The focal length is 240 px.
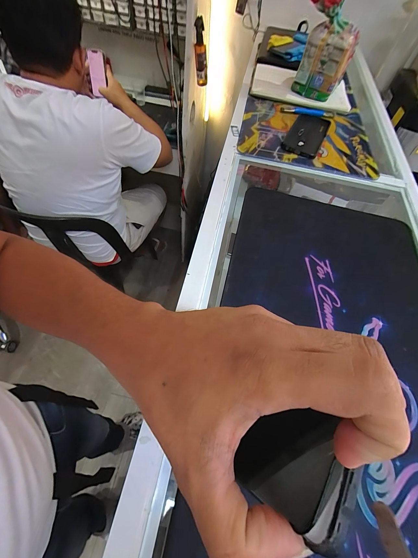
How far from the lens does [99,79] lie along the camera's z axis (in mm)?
877

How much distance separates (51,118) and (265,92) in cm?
54.5

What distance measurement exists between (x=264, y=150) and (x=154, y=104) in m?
0.891

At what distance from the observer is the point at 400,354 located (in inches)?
11.79

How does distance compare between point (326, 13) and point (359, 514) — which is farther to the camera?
point (326, 13)

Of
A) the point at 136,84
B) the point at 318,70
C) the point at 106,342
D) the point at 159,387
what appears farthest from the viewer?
the point at 136,84

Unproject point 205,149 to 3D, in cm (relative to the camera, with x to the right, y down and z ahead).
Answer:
(-2.1, -71.4, 132.3)

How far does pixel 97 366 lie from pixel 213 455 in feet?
4.398

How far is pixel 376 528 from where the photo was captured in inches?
8.40

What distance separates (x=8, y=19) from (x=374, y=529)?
108.0 centimetres

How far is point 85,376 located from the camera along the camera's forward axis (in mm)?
1220

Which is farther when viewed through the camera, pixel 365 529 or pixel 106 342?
pixel 365 529

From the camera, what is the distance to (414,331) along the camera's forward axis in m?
0.312

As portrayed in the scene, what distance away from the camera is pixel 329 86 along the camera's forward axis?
577 mm

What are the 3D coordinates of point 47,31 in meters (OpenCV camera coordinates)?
(-0.379, -0.581, 0.564)

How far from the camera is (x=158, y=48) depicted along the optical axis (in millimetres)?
886

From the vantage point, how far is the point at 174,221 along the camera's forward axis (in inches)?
67.88

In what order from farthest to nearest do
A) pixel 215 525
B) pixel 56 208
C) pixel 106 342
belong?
1. pixel 56 208
2. pixel 106 342
3. pixel 215 525

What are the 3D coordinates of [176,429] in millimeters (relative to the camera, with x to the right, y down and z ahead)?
(-16, 73, 117)

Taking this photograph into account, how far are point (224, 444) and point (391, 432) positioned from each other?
0.066 meters

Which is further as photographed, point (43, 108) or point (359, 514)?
point (43, 108)

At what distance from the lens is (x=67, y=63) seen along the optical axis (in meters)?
0.606

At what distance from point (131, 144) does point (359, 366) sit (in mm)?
840
